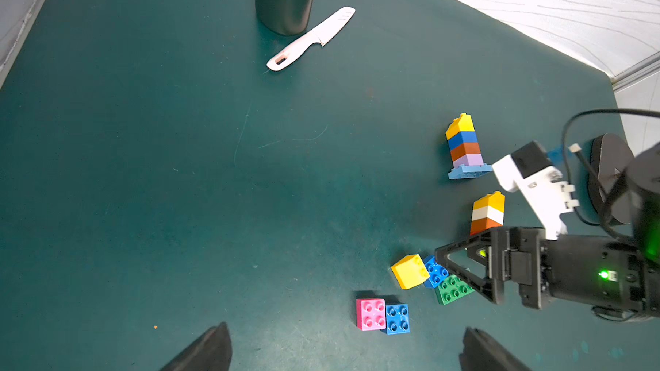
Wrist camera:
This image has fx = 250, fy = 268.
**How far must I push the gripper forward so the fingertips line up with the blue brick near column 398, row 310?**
Approx. 0.159 metres.

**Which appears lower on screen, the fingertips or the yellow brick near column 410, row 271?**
The fingertips.

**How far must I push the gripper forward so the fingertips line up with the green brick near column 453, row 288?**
Approx. 0.192 metres.

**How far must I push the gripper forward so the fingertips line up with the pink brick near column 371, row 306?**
Approx. 0.153 metres.

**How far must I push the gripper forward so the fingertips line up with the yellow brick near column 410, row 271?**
Approx. 0.185 metres.

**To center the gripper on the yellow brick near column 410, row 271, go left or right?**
Right.

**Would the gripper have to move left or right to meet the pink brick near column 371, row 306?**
Right.

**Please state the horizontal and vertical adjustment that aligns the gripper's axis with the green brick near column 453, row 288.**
Right by 0.148 metres, down by 0.160 metres.

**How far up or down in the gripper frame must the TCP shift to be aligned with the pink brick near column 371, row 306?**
Down by 0.149 metres.

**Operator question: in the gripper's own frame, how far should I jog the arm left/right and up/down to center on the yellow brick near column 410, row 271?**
Right by 0.081 metres, down by 0.126 metres.

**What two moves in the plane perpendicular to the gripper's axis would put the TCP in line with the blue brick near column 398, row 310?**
Right by 0.065 metres, down by 0.164 metres.

